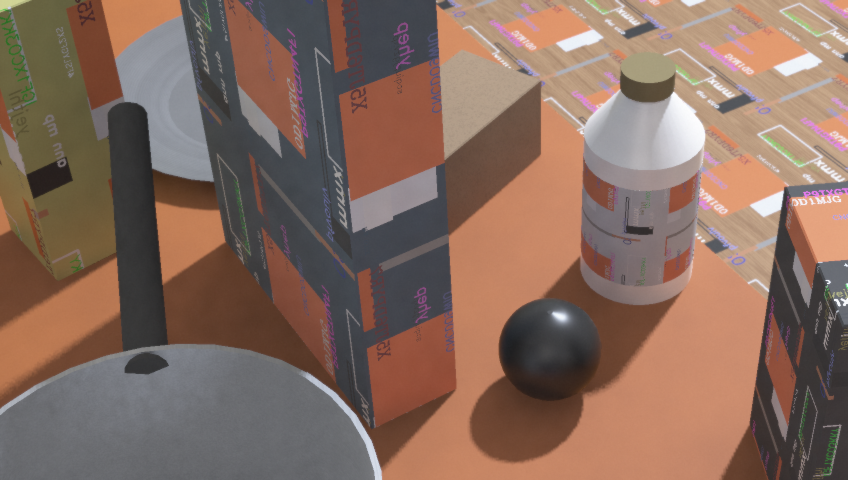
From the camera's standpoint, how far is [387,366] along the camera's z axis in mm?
761

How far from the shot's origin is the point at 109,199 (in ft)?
2.897

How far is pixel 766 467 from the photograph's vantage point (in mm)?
743

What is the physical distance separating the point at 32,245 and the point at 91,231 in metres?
0.045

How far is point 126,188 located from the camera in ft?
2.434

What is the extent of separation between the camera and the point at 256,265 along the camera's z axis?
866 mm

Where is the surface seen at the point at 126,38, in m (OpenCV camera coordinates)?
(-0.231, -0.156, 1.101)

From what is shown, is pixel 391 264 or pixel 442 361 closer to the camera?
pixel 391 264

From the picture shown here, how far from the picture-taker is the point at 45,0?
0.784m

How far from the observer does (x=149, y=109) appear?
1012 millimetres

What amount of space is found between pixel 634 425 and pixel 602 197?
13.0 cm

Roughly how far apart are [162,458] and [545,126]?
0.392 meters

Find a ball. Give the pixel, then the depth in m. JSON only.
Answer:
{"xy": [549, 349], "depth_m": 0.756}

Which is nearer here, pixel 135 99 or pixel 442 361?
pixel 442 361

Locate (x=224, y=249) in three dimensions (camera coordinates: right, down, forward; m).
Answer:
(-0.127, 0.006, 0.906)

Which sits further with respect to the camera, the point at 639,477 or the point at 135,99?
the point at 135,99

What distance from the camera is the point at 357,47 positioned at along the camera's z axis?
62.8 centimetres

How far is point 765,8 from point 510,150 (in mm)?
1780
